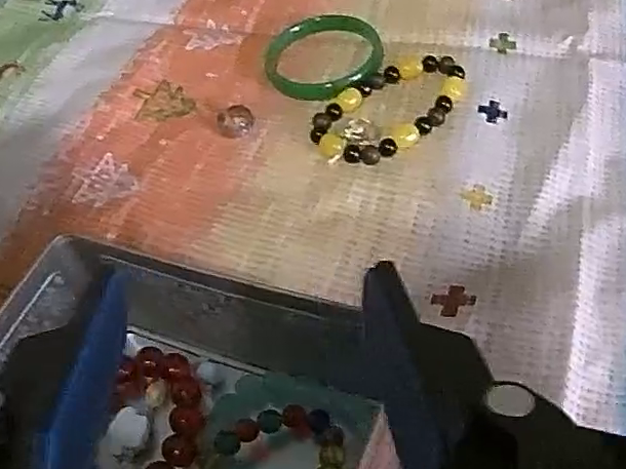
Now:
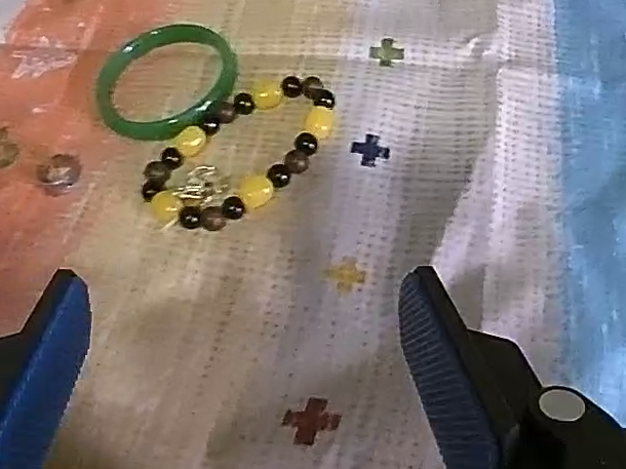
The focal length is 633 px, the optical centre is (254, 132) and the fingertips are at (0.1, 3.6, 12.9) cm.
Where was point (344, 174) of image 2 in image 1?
[473, 127]
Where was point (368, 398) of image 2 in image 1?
[497, 285]
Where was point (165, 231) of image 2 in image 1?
[331, 164]
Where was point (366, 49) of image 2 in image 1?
[487, 41]
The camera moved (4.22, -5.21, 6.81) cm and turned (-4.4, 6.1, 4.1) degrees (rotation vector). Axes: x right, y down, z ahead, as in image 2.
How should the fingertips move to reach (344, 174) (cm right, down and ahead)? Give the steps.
Same point in image 1: (473, 127)
Lens distortion: small
With the camera's turn undone = (473, 127) rotated by (4.4, -6.1, -4.1) degrees = (398, 66)
Parallax in y = 66 − 174 = -108 px
Pixels from centre = 66 − 132 = -66 px
Depth = (focal length × move down − pixels from centre × move ahead) / parallax = (633 × (-5.21) − (-66) × 6.81) / (-108) = (-3297.93 − (-449.46)) / (-108) = -2848.47 / (-108) = 26.4 cm
Right of the camera = (x − centre x) × depth / focal length = (344 − 254) × 26.4 / 633 = 3.8 cm
Down from the camera = (y − centre y) × depth / focal length = (174 − 132) × 26.4 / 633 = 1.8 cm
Offset = (right, down, depth) − fingertips = (3.8, 1.8, 26.4) − (0.1, 3.6, 12.9) = (3.7, -1.8, 13.5) cm
Is that point where the fingertips would close? no
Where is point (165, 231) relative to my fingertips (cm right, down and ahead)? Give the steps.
Same point in image 1: (331, 164)
Lens distortion: small
With the camera's turn undone = (331, 164) rotated by (4.4, -6.1, -4.1) degrees = (264, 112)
Parallax in y = 112 − 231 = -119 px
Pixels from centre = 112 − 132 = -20 px
Depth = (focal length × move down − pixels from centre × move ahead) / parallax = (633 × (-5.21) − (-20) × 6.81) / (-119) = (-3297.93 − (-136.2)) / (-119) = -3161.73 / (-119) = 26.6 cm
Right of the camera = (x − centre x) × depth / focal length = (165 − 254) × 26.6 / 633 = -3.7 cm
Down from the camera = (y − centre y) × depth / focal length = (231 − 132) × 26.6 / 633 = 4.2 cm
Offset = (right, down, depth) − fingertips = (-3.7, 4.2, 26.6) − (0.1, 3.6, 12.9) = (-3.8, 0.6, 13.7) cm
Is that point where the fingertips would close? no
